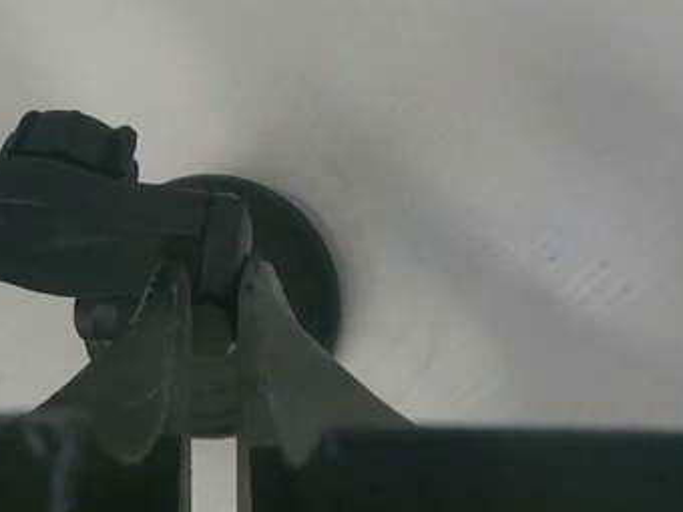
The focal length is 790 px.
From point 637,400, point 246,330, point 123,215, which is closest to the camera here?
point 246,330

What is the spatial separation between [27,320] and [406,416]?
0.686 ft

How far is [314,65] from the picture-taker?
358 millimetres

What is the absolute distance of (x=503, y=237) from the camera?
32.2cm

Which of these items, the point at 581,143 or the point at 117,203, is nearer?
the point at 117,203

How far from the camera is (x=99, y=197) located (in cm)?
14.6

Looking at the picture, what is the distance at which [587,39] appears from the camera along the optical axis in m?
0.32

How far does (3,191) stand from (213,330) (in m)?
0.05

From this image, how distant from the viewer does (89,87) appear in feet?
1.33

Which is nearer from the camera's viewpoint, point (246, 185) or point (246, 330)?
point (246, 330)

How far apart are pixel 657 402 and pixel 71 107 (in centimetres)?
30.9

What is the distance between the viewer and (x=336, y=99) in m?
0.35

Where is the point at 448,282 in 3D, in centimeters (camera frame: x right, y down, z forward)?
(4.2, 1.0, 32.8)

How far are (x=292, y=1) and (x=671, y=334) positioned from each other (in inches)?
8.42

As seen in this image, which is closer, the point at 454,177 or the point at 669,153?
the point at 669,153

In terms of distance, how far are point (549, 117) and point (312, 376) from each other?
0.824ft

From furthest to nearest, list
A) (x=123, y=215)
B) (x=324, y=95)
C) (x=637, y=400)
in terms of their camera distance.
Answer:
(x=324, y=95)
(x=637, y=400)
(x=123, y=215)

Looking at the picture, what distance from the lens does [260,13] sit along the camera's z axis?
0.37 meters

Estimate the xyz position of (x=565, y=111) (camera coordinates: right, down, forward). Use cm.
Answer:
(8.7, -5.7, 31.7)

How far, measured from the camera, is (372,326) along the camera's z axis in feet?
1.11

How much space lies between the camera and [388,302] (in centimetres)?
33.6

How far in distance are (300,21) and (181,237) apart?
9.64 inches

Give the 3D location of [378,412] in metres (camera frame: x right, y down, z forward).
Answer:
(0.004, 0.016, 0.084)
